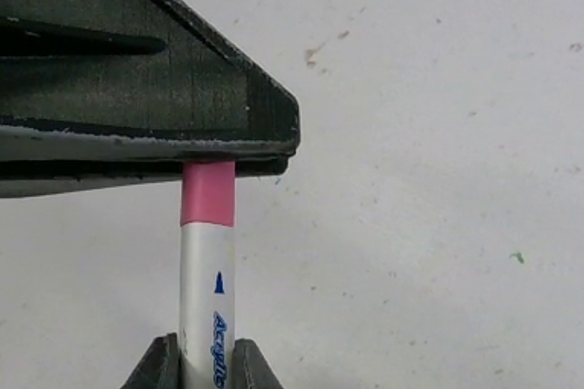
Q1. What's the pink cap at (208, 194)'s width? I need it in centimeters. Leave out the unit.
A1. 1.2

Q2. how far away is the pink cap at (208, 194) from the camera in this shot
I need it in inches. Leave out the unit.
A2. 5.4

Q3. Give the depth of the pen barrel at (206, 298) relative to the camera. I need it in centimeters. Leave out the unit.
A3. 13.4

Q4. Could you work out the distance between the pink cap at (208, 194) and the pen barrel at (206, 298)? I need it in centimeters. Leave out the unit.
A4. 2.4

